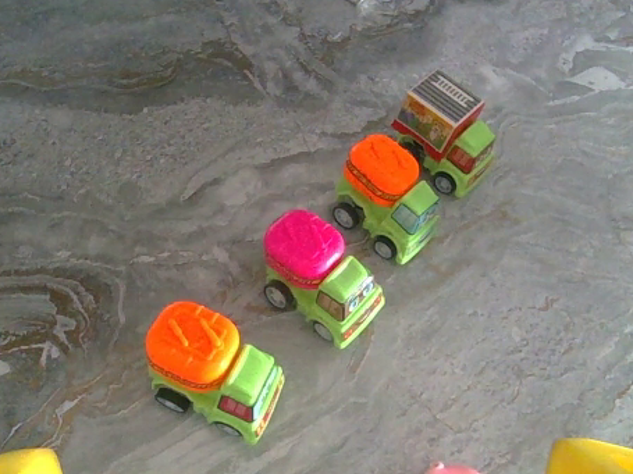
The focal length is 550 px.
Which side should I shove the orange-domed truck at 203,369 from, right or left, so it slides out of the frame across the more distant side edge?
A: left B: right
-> A
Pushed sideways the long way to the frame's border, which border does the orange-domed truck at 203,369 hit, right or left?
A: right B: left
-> A
